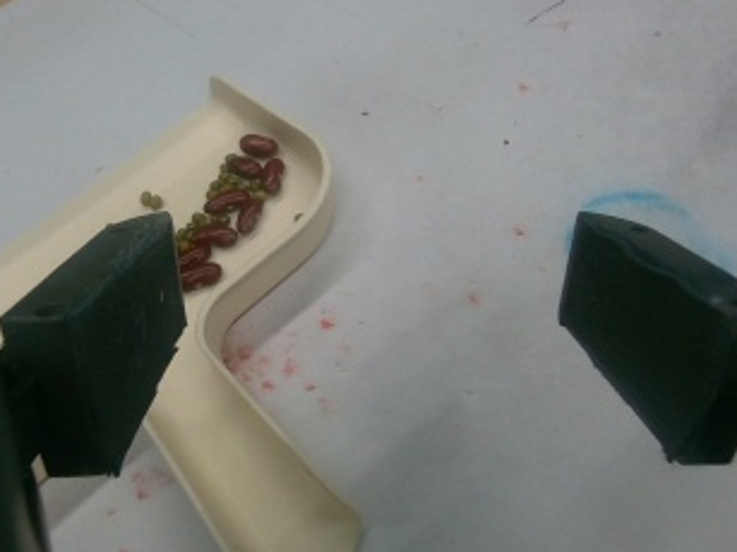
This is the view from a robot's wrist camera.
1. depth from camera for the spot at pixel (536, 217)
Roughly 174 millimetres.
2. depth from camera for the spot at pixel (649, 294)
Roughly 84 millimetres.
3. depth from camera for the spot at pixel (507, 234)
Roughly 172 millimetres.
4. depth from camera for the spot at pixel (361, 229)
Roughly 182 millimetres.
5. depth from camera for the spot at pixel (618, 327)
Roughly 91 millimetres.
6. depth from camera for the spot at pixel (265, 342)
Roughly 162 millimetres.
